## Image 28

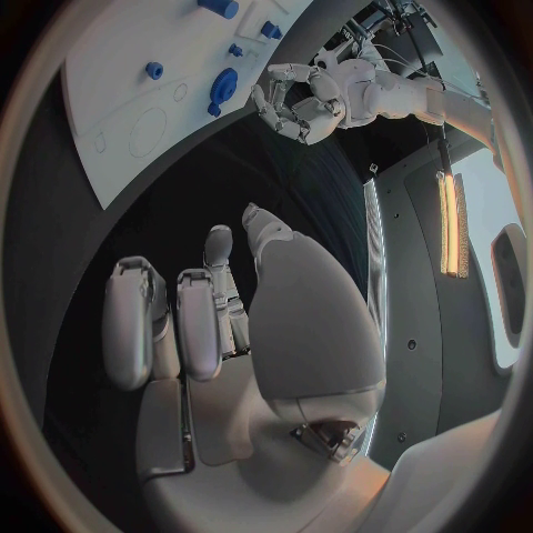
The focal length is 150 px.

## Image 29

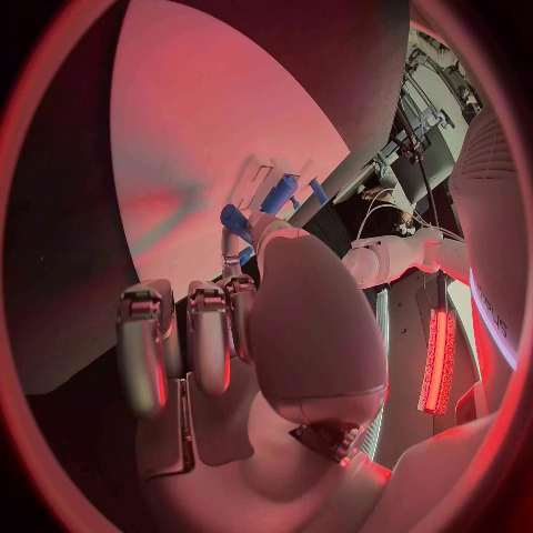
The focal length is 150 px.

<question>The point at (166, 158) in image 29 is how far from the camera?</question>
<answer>approximately 0.070 m</answer>
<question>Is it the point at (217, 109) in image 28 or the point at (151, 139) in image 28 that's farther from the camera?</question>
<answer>the point at (217, 109) in image 28</answer>
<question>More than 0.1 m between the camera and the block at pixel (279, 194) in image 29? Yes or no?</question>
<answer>yes</answer>
